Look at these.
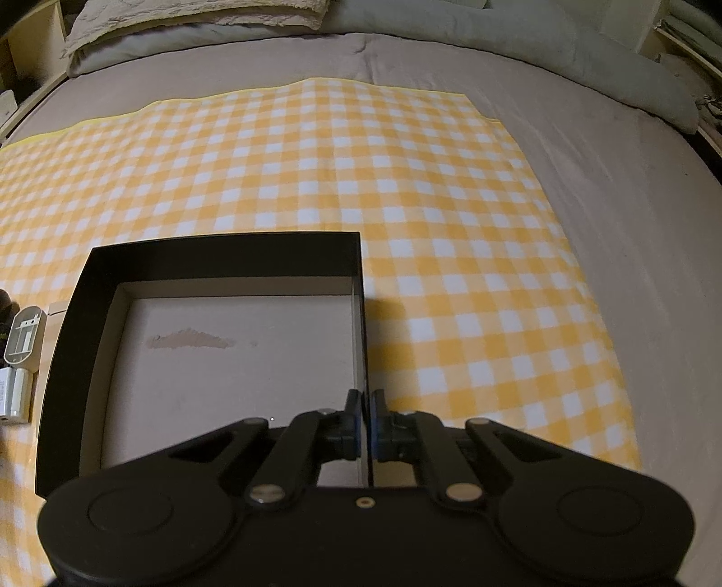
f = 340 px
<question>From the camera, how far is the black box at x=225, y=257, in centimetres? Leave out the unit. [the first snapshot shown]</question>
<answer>18.8</answer>
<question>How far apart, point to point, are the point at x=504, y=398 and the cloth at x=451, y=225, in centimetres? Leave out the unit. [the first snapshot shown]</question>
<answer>16.5</answer>
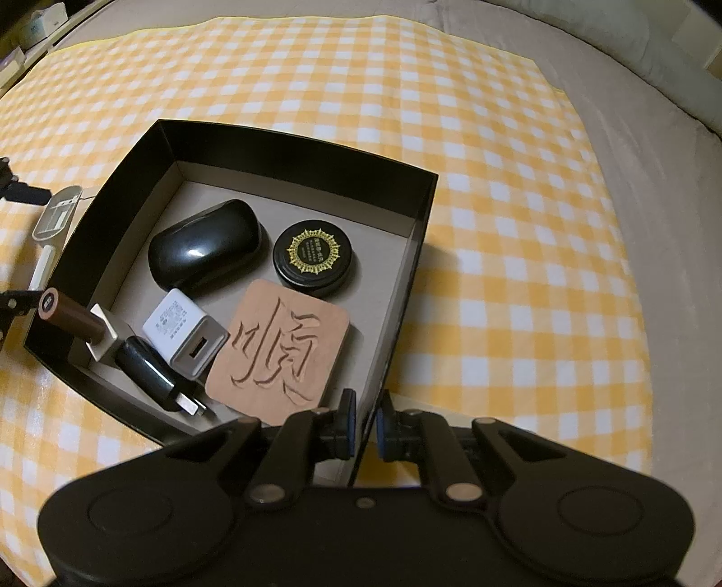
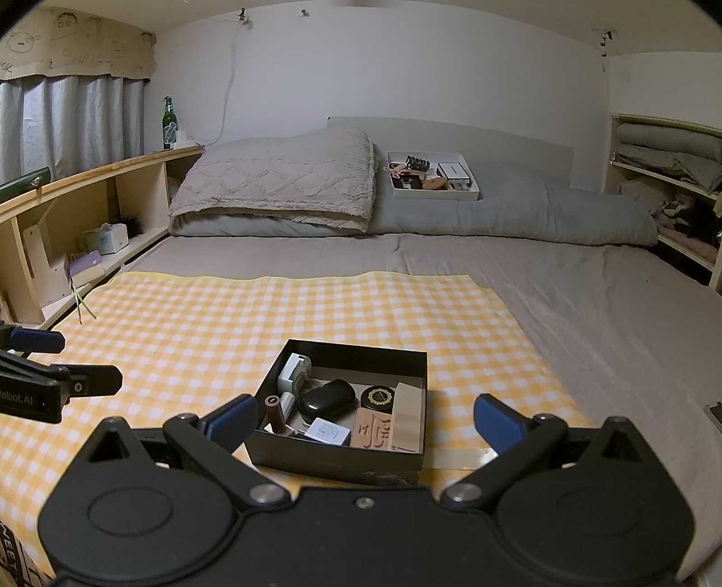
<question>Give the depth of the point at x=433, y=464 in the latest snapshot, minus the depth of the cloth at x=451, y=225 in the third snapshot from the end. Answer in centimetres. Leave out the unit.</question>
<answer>5.4</answer>
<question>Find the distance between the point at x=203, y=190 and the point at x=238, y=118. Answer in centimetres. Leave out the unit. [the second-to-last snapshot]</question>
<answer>9.5</answer>
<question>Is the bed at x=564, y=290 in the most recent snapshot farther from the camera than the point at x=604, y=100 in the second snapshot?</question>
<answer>yes</answer>
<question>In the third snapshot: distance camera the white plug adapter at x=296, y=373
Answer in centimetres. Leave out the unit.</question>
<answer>43.9</answer>
